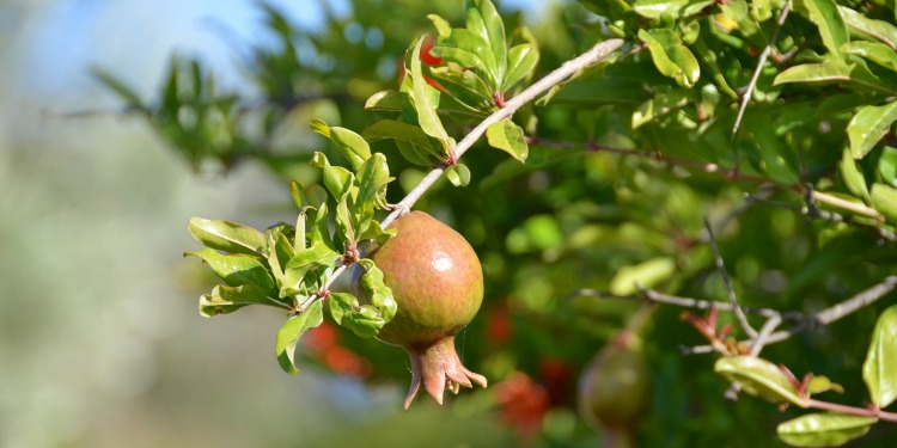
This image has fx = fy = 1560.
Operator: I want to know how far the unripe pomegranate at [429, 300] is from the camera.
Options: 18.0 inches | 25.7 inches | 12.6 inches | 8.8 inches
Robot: 25.7 inches
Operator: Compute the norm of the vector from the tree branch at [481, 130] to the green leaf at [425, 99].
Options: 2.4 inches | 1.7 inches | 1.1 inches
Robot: 1.1 inches
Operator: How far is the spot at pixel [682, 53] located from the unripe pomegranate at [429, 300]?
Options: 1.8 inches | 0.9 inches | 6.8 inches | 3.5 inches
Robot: 6.8 inches
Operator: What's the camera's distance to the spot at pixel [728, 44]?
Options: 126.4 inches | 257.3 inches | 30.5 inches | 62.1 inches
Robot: 30.5 inches
